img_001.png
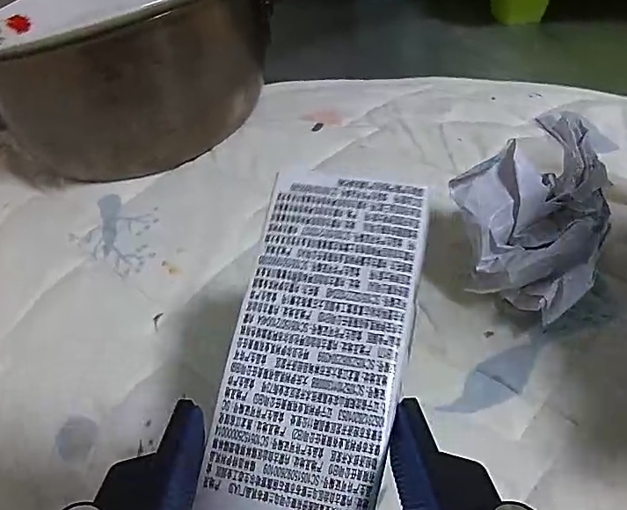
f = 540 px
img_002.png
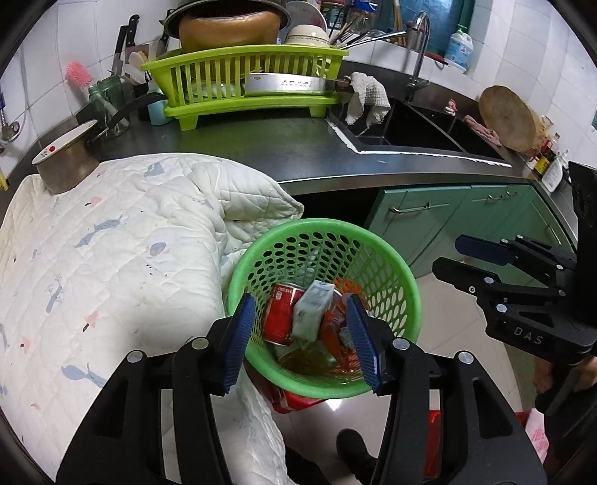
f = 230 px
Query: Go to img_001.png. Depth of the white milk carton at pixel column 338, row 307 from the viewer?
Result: I'd estimate 4.8 inches.
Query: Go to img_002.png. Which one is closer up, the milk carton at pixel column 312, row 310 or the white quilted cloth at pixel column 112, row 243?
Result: Pretty sure it's the white quilted cloth.
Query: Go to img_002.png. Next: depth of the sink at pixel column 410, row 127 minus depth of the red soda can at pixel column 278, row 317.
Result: by 12.4 inches
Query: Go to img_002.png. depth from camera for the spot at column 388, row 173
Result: Its depth is about 14.9 inches.
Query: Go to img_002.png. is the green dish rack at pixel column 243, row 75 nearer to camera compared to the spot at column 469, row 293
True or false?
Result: False
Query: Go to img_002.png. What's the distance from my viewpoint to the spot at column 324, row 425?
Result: Close to 27.2 inches.
